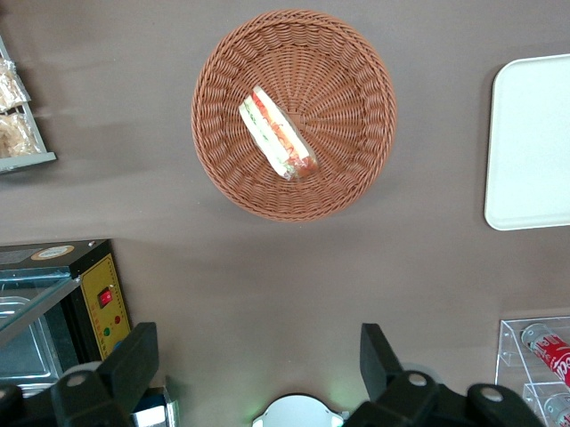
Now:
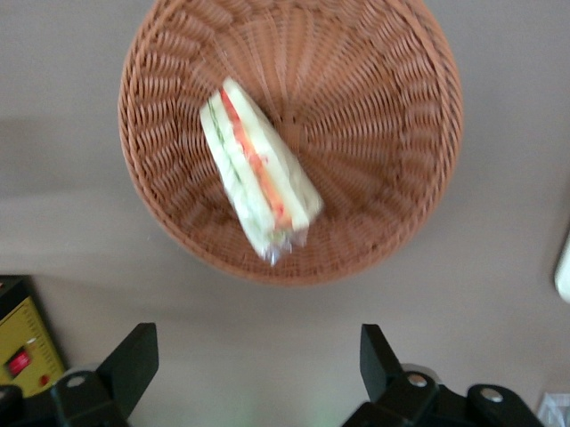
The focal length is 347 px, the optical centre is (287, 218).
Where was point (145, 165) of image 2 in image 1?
[205, 142]
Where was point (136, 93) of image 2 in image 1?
[203, 96]
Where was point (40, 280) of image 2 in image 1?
[117, 242]
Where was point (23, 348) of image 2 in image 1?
[107, 288]
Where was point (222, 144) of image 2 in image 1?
[254, 121]
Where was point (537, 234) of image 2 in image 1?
[464, 181]
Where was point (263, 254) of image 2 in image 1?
[283, 176]
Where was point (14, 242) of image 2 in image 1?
[104, 212]
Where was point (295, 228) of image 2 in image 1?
[301, 159]
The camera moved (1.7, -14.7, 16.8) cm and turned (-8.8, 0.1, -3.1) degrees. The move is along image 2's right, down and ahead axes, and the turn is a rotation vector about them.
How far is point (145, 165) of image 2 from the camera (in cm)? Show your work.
In image 1: (205, 142)
Lens distortion: small
Corrected for the turn = (205, 142) rotated by (8.8, -0.1, 3.1) degrees = (206, 79)
Shift in y = 79 - 165 = -86 px
Pixels from centre = 79 - 218 = -139 px
Depth = (focal length * move down - pixels from centre * move ahead) / shift = (347 * (-14.7) - (-139) * 16.8) / (-86) = (-5100.9 - (-2335.2)) / (-86) = -2765.7 / (-86) = 32.2 cm
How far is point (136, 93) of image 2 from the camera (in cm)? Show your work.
In image 1: (203, 96)
Lens distortion: small
Corrected for the turn = (203, 96) rotated by (8.8, -0.1, 3.1) degrees = (205, 27)
Shift in x = 205 - 136 = 69 px
Pixels from centre = 205 - 287 = -82 px
Depth = (focal length * move right - pixels from centre * move ahead) / shift = (347 * 1.7 - (-82) * 16.8) / 69 = (589.9 - (-1377.6)) / 69 = 1967.5 / 69 = 28.5 cm
